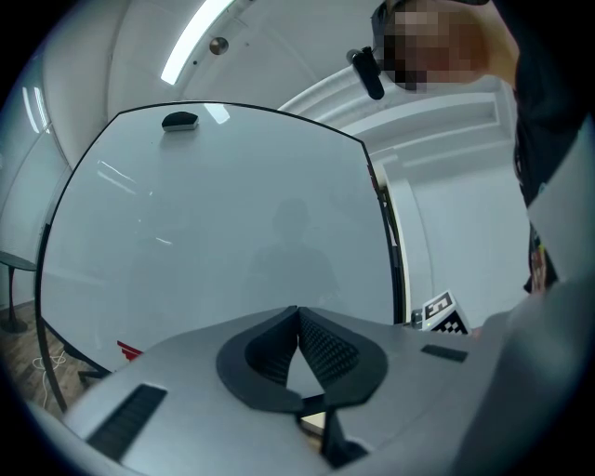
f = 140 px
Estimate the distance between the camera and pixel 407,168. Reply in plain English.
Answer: The camera is separated from pixel 407,168 by 67 cm.
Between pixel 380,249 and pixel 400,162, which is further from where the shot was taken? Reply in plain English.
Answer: When pixel 400,162 and pixel 380,249 are compared by camera distance, the farther is pixel 400,162.
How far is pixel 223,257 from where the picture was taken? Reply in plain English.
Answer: In camera coordinates, pixel 223,257 has a depth of 26 cm.
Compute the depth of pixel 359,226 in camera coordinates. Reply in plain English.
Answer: In this image, the depth of pixel 359,226 is roughly 39 cm.
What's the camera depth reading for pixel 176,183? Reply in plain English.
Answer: The scene depth at pixel 176,183 is 26 cm.
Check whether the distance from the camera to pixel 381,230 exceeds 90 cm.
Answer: no
